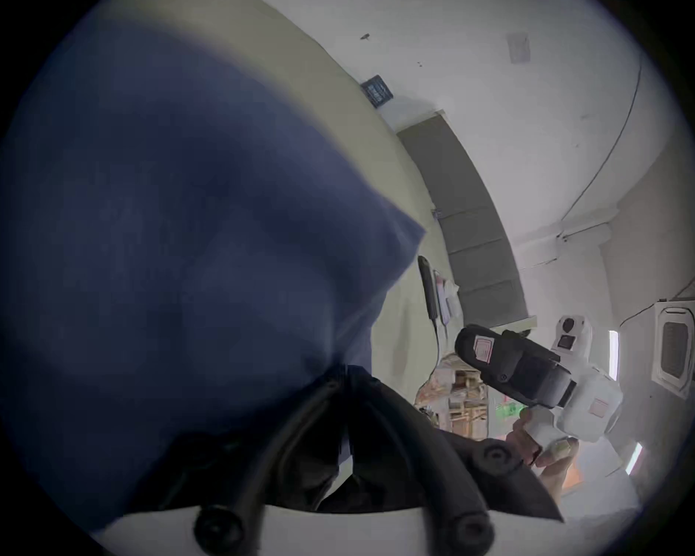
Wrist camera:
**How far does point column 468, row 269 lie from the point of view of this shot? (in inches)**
28.9 inches

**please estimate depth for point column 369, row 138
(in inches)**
15.0 inches

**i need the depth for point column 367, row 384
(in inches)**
3.4 inches

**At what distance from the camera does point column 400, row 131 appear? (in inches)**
38.5 inches

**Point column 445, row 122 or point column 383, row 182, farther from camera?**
point column 445, row 122

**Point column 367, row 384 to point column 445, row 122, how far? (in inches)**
50.9 inches

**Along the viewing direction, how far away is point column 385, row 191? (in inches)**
13.6 inches

